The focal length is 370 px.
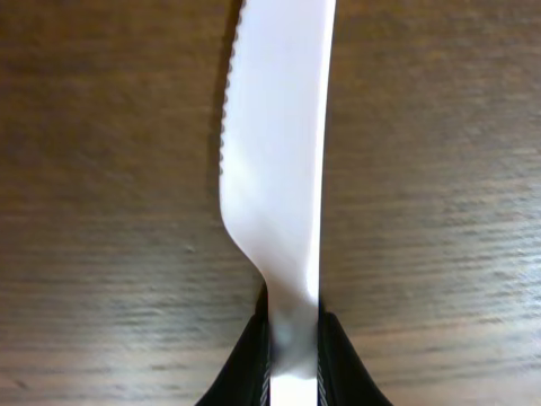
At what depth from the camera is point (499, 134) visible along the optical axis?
0.077m

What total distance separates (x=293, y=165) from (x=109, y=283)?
0.182 ft

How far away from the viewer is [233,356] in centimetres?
7.0

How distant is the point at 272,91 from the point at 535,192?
0.216 ft

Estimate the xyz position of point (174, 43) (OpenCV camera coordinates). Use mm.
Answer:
(-19, -32, 75)

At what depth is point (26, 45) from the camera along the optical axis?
76 millimetres

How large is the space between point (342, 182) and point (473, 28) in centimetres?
4.1

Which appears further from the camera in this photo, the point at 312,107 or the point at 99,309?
the point at 99,309

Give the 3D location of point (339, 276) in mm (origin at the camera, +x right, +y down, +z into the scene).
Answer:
(18, 19, 92)

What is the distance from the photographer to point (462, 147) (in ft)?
0.258

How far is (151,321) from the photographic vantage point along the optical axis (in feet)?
0.324

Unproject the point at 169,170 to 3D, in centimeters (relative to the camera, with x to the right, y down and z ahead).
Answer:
(-2.2, -0.7, 8.4)

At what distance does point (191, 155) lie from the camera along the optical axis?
82mm

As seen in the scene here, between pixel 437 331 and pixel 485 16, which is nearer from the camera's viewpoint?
pixel 485 16

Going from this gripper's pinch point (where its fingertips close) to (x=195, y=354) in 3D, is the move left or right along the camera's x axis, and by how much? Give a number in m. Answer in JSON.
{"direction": "left", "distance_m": 0.027}

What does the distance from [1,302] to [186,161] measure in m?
0.063

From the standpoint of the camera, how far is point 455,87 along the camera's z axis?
0.244 ft

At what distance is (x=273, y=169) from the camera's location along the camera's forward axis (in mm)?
82

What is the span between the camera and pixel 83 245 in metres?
0.092

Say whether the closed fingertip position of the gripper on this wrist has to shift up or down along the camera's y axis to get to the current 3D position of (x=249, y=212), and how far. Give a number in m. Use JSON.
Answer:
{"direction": "up", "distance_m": 0.032}

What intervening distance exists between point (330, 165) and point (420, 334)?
0.054m

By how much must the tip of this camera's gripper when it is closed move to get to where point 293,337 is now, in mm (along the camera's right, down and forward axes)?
(0, 2, 3)

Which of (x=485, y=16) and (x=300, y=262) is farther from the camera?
(x=300, y=262)

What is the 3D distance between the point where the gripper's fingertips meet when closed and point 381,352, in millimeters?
26

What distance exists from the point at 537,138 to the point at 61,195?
0.109 m
